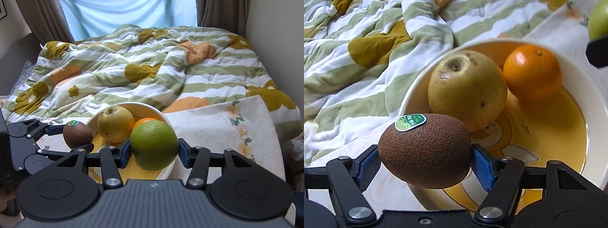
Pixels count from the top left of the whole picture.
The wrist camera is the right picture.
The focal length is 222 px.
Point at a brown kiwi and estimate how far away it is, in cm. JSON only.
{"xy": [424, 150], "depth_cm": 12.0}
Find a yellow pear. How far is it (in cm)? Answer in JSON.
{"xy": [465, 89], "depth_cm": 16.8}
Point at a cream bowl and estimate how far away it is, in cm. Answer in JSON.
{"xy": [604, 129], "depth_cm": 14.8}
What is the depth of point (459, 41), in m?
0.57
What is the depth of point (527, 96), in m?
0.19
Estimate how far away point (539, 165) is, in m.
0.17
